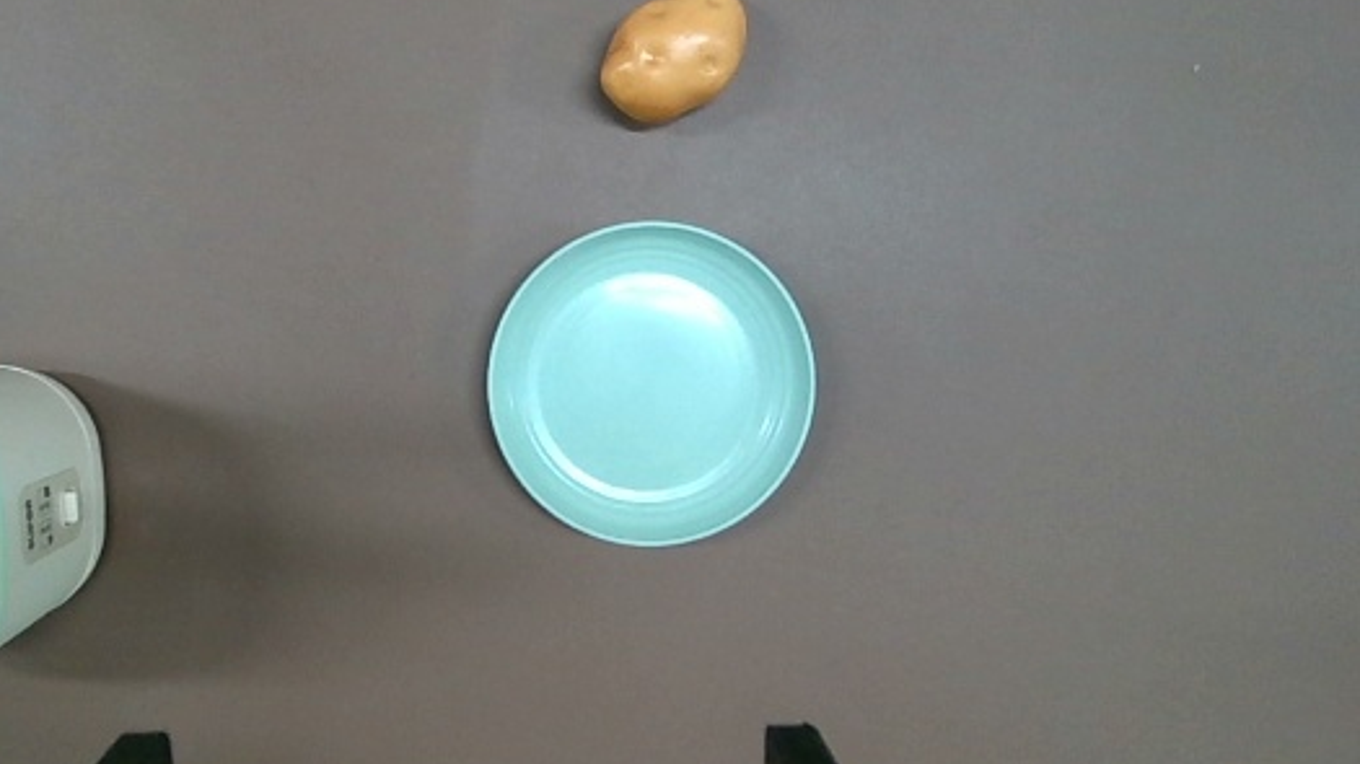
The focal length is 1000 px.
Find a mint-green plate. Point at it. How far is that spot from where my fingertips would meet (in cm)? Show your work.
Where the fingertips would meet: pixel (480, 717), depth: about 15.5 cm
Mint-green plate: pixel (651, 384), depth: about 62.2 cm
Forward = object depth - fingertip depth = 62.2 - 15.5 = 46.7 cm
Right of the fingertips: about 7.7 cm
Down from the fingertips: about -4.7 cm
Total distance = sqrt(forward^2 + right^2 + down^2) = sqrt(46.7^2 + 7.7^2 + (-4.7)^2) = 47.6 cm
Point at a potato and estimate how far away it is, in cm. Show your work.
Location: (672, 53)
Edges: (603, 90), (746, 18)
Size in pixels = sqrt((746 - 603)^2 + (90 - 18)^2) = 160 px
Real size: about 9.0 cm
Depth = focal length * real size / size in pixels = 1000 * 9.0 / 160 = 56.2 cm
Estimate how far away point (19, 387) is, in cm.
57.0
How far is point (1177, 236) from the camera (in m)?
0.614
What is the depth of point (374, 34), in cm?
61.4
